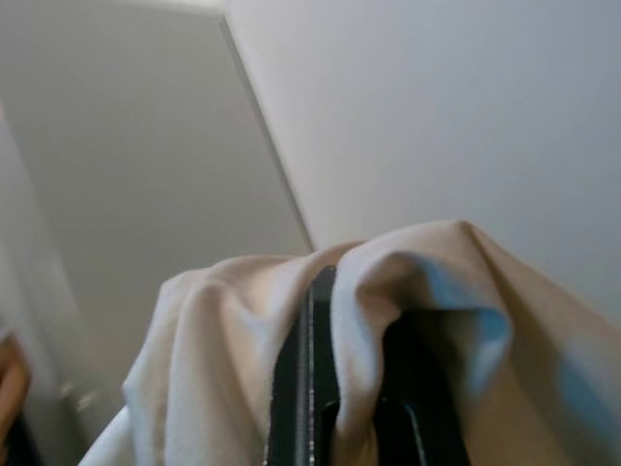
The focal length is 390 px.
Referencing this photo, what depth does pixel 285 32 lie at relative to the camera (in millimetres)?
829

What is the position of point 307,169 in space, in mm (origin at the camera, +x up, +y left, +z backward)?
(136, 9, -892)

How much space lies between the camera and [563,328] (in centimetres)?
7.4

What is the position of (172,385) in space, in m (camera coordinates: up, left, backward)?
(-0.035, 0.031, -0.089)

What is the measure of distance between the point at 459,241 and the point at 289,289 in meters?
0.04

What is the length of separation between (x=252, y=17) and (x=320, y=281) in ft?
3.10

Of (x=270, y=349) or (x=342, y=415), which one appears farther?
(x=270, y=349)

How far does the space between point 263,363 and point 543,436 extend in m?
0.06

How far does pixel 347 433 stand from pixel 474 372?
1.04 inches

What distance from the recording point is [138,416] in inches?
3.75

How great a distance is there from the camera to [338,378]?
2.50 inches

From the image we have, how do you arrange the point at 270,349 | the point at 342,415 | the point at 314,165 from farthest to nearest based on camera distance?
the point at 314,165 > the point at 270,349 > the point at 342,415

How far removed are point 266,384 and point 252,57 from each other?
932 mm

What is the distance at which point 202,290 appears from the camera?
104mm

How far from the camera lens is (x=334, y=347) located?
66 mm

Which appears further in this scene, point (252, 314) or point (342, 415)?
point (252, 314)

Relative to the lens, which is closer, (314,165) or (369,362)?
(369,362)

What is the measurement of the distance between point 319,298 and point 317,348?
12 mm

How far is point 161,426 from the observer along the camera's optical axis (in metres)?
0.09

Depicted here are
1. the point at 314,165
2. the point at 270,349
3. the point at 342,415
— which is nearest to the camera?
the point at 342,415

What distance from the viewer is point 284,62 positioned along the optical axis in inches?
33.14

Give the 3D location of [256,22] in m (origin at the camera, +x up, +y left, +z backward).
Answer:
(0.462, 0.121, -0.877)

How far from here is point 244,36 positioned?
91.4 centimetres
